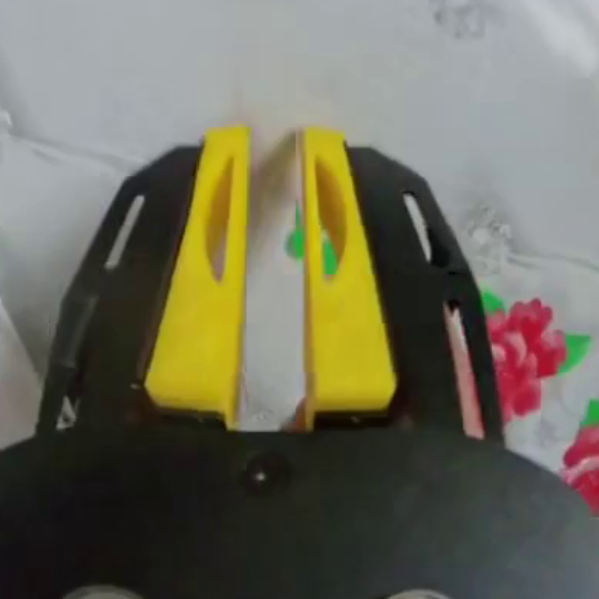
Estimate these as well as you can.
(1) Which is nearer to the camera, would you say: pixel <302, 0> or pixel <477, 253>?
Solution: Pixel <302, 0>
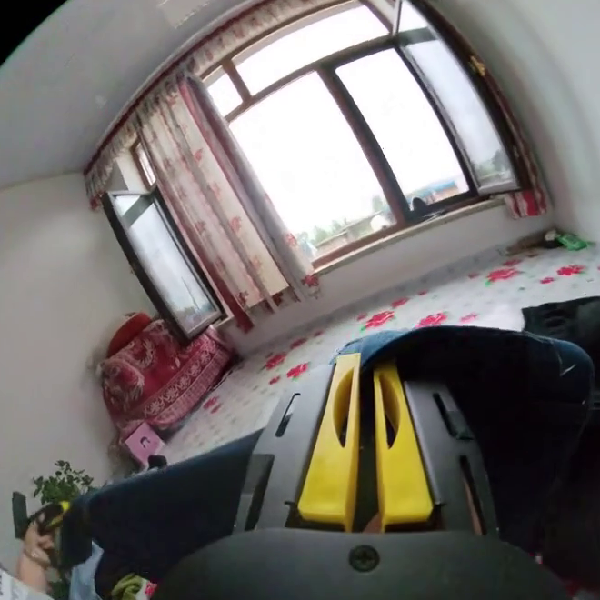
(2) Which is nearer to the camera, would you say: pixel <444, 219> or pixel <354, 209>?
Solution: Pixel <444, 219>
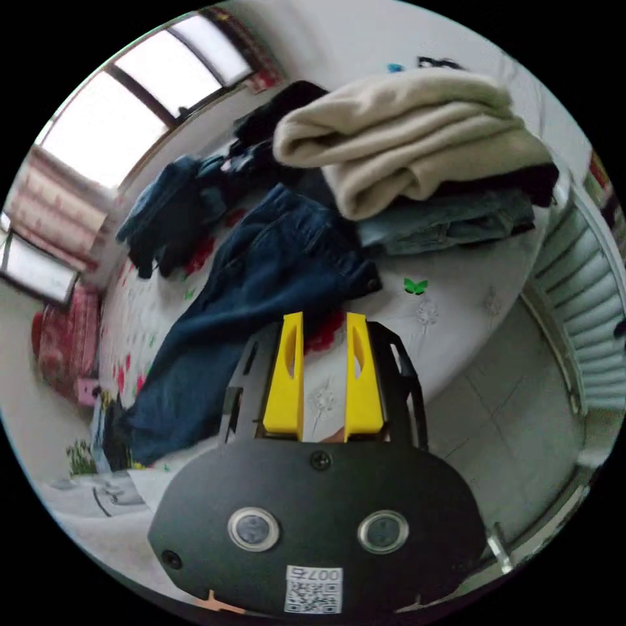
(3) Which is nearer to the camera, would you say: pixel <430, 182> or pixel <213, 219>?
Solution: Pixel <430, 182>
